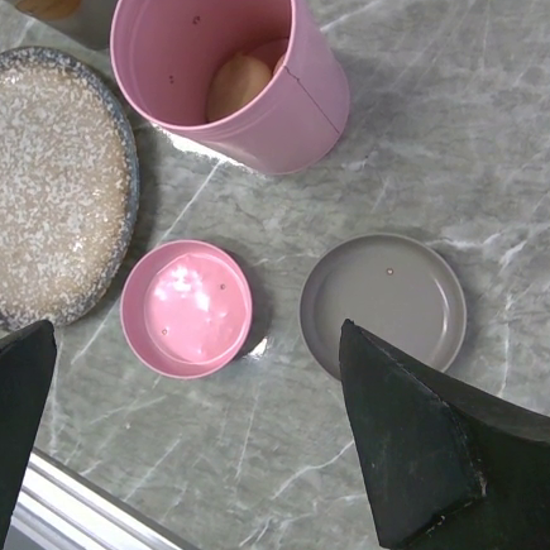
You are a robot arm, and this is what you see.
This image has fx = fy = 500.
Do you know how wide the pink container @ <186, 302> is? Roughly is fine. About 109 millimeters
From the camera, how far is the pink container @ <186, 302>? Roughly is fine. About 424 millimeters
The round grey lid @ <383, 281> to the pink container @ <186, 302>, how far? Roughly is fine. About 160 millimeters
